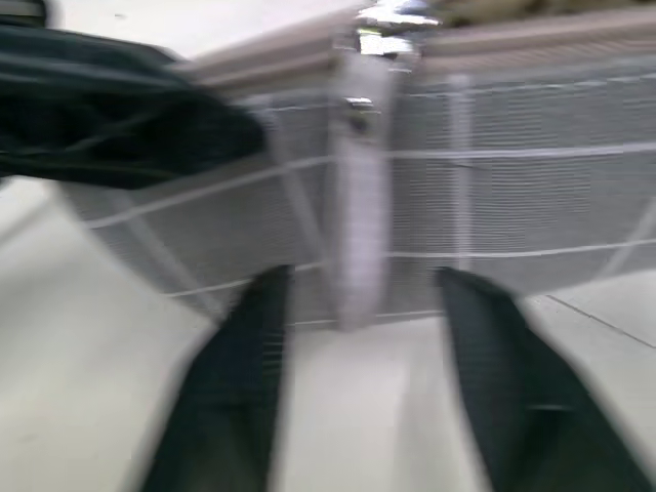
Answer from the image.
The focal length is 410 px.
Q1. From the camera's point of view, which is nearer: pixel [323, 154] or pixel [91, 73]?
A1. pixel [91, 73]

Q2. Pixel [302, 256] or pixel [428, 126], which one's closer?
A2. pixel [428, 126]

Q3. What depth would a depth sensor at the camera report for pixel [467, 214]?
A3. 11.6cm

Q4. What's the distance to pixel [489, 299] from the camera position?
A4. 8.1cm

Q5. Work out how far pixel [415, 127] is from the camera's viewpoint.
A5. 9.7cm

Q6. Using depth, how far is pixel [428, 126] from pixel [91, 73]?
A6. 7.3cm

